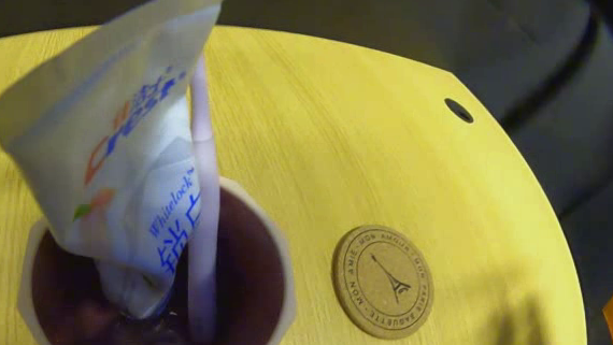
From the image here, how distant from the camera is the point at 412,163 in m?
0.345

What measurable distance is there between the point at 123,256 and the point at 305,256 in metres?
0.170

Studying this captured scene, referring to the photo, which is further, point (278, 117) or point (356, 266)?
point (278, 117)

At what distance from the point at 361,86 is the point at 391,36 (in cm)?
13.1

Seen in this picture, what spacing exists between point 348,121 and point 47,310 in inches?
12.33

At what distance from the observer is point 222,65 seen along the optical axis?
321mm

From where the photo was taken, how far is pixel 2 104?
0.108 feet

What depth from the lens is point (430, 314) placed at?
246 millimetres

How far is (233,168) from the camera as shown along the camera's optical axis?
9.56 inches

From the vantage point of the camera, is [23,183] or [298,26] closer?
[23,183]

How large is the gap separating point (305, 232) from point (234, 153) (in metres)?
0.083

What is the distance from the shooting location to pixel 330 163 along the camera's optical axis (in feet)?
0.947

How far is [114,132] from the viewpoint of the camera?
0.169 feet

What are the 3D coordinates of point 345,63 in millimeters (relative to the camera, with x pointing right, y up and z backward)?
(61, 154, -421)

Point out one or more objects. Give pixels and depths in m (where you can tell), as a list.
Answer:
- toothpaste (117,156): 0.055 m
- toothbrush (203,197)
- cup (267,315): 0.090 m
- coaster (382,282): 0.237 m

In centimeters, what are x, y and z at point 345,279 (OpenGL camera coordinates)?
(3.0, -7.8, -22.4)

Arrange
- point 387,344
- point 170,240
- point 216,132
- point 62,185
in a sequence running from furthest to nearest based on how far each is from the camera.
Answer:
point 216,132 > point 387,344 > point 170,240 > point 62,185

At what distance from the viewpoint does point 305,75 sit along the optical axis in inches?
14.34
